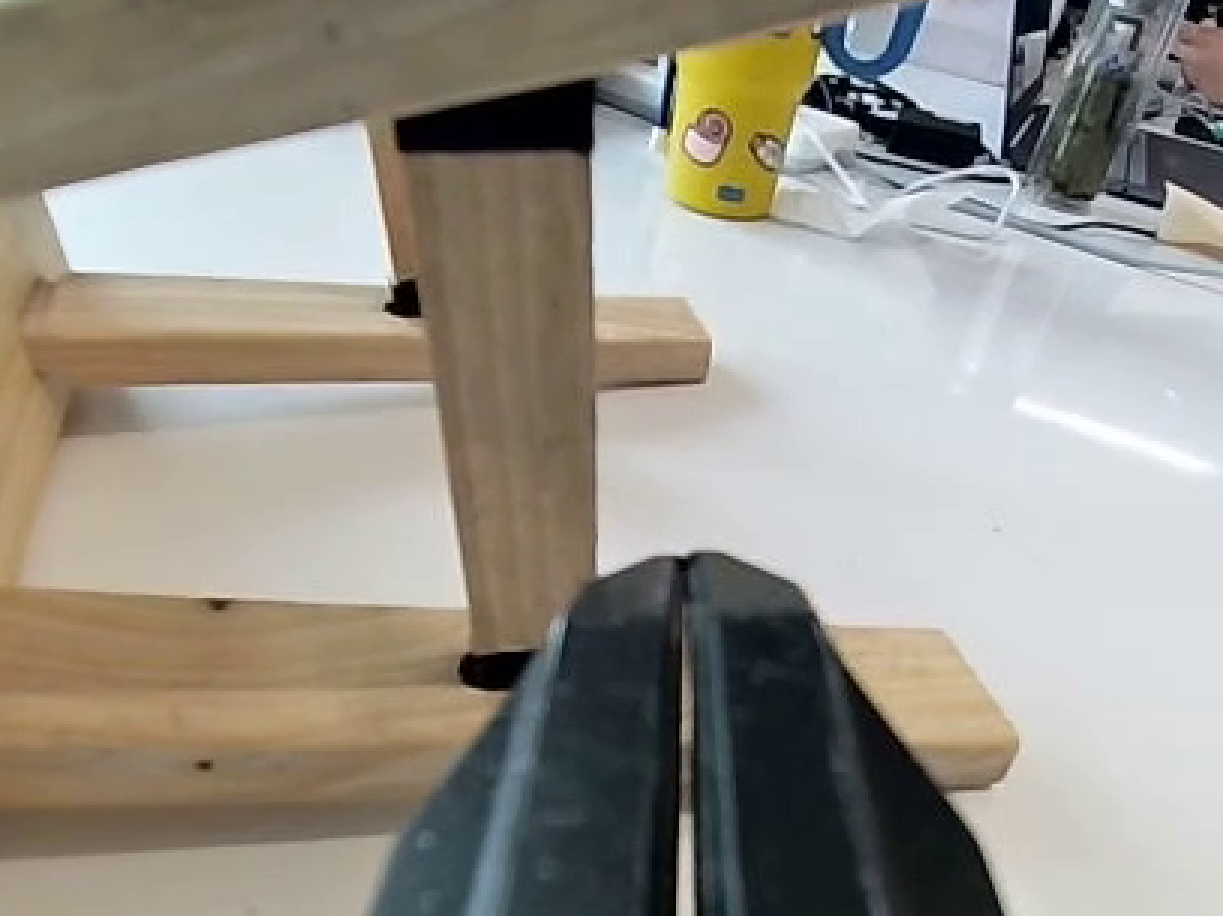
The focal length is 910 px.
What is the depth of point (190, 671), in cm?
16.6
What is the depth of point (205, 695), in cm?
16.0
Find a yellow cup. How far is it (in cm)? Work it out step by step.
Location: (737, 100)
Opposite edges: (675, 115), (791, 125)
Size in pixels = √((791 - 675)² + (125 - 115)²) = 116 px
Real size ≈ 6.7 cm
Distance = focal length · real size / size in pixels = 910 · 6.7 / 116 = 52.6 cm
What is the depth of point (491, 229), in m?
0.12
